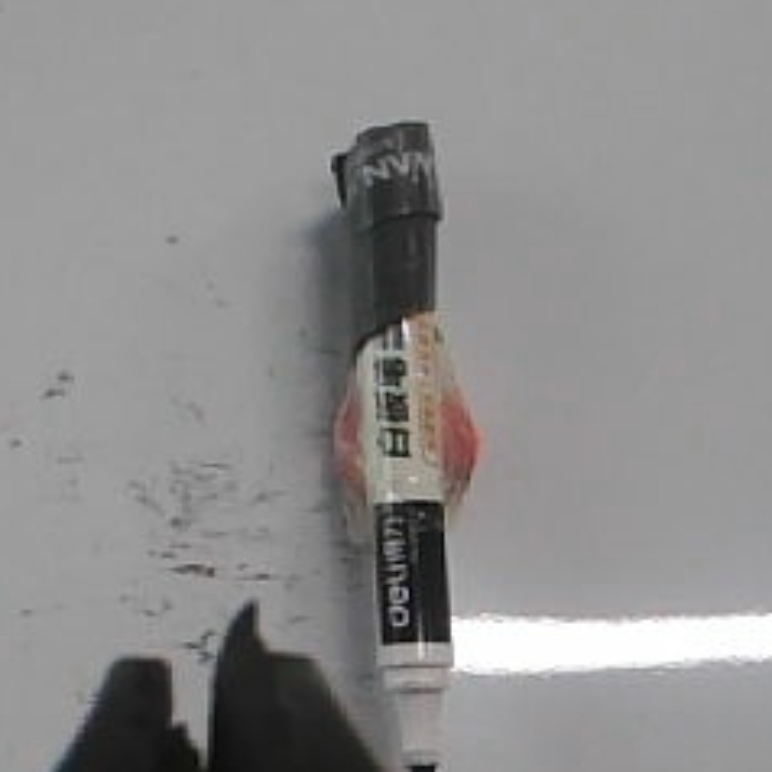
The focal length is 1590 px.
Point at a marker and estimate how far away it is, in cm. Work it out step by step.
Location: (400, 433)
Edges: (360, 135), (443, 694)
Span in the image = √((443 − 360)² + (694 − 135)²) = 565 px
Real span ≈ 11.4 cm
Depth = focal length × real span / span in the image = 1590 × 11.4 / 565 = 32.1 cm
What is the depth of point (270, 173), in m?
0.354
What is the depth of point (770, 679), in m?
0.328
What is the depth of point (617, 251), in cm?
34.8
